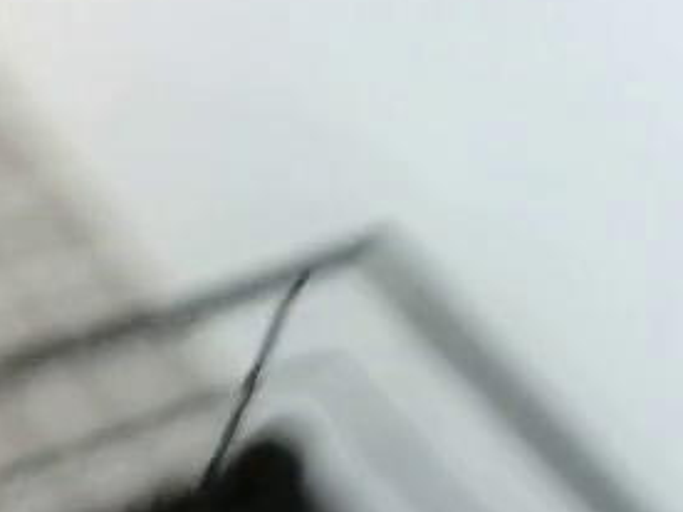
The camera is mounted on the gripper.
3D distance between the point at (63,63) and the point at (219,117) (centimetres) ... 9.6
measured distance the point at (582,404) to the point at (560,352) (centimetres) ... 1.8
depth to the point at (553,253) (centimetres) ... 47.5
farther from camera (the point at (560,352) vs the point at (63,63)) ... point at (63,63)
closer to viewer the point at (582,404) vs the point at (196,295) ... point at (582,404)
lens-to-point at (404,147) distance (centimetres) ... 51.3
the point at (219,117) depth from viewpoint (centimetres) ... 57.8
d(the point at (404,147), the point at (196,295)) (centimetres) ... 13.1
